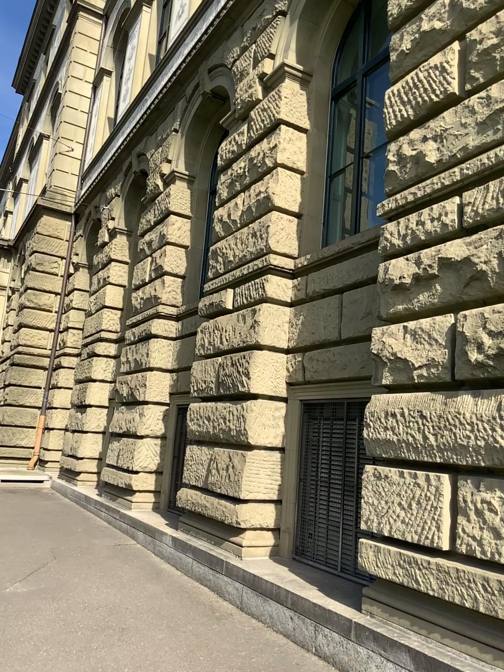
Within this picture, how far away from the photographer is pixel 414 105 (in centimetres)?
432

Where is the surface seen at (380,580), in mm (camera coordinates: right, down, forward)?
(861, 1669, 3717)

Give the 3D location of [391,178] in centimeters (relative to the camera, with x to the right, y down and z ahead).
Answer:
(111, -119, 443)

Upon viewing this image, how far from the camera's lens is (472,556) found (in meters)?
3.17

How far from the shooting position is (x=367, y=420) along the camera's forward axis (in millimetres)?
4086

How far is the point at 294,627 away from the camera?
4184mm

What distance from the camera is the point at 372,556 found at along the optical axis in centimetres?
378

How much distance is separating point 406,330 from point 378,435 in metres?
0.77

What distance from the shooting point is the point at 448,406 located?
347 cm

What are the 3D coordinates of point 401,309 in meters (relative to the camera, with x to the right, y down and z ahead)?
(1.09, -0.14, 4.04)

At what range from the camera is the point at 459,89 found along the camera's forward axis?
392cm

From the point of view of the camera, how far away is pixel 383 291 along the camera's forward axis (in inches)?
167

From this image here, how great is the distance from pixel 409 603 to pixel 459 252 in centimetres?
226

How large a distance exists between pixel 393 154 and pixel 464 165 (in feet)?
2.57

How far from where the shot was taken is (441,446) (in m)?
3.46
